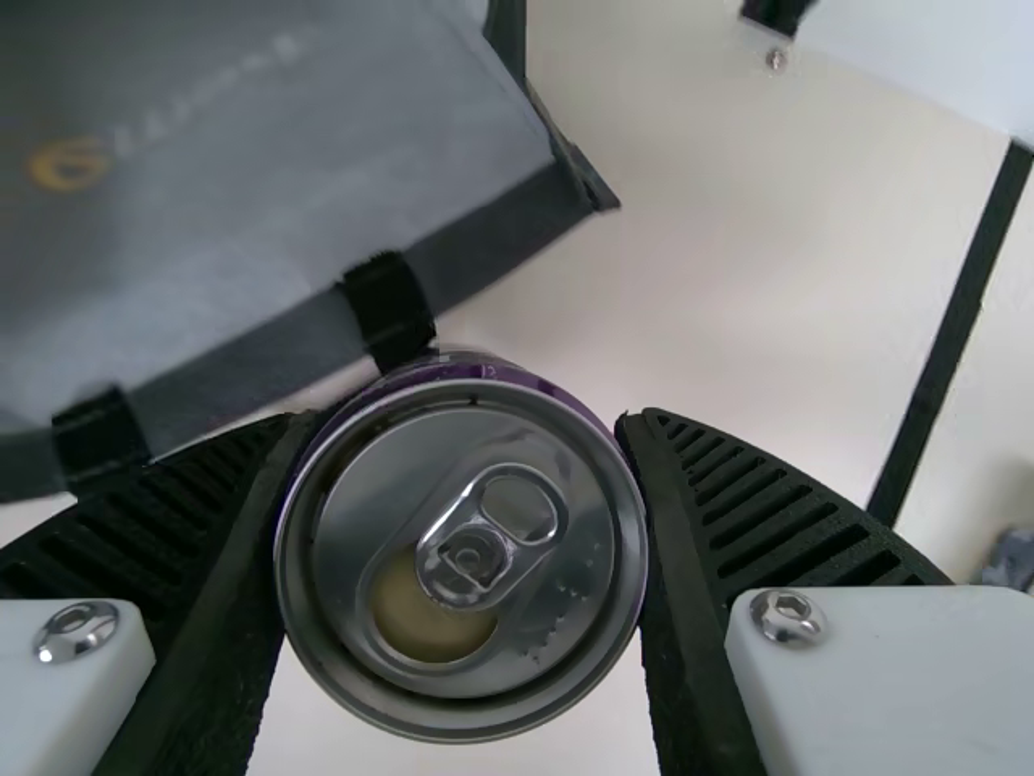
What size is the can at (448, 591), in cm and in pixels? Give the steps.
Real span ≈ 5.7 cm
Opposite edges: (391, 731), (536, 377)
Apparent span = sqrt((536 - 391)^2 + (731 - 377)^2) = 383 px
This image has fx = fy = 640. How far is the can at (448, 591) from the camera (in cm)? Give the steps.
Distance = focal length * real span / apparent span = 640 * 5.7 / 383 = 9.5 cm
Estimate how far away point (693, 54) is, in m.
0.415
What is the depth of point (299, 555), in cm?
9.3
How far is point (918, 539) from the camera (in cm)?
36.5
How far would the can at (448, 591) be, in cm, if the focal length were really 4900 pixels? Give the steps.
Distance = focal length * real span / apparent span = 4900 * 5.7 / 383 = 72.9 cm
